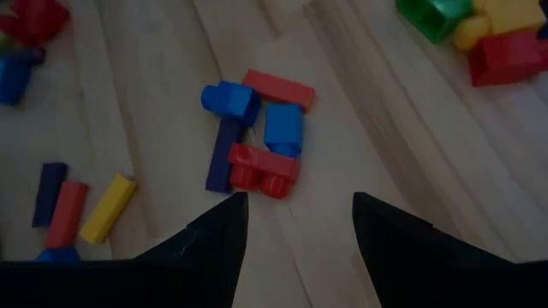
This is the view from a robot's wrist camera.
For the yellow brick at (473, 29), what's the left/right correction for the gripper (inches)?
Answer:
right by 6.4
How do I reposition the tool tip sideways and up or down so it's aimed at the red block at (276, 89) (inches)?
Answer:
left by 0.4, up by 0.7
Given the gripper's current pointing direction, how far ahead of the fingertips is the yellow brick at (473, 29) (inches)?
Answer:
6.8
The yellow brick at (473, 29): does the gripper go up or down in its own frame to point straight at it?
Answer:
up
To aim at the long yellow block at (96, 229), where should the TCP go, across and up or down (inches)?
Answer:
left by 8.0, down by 4.8
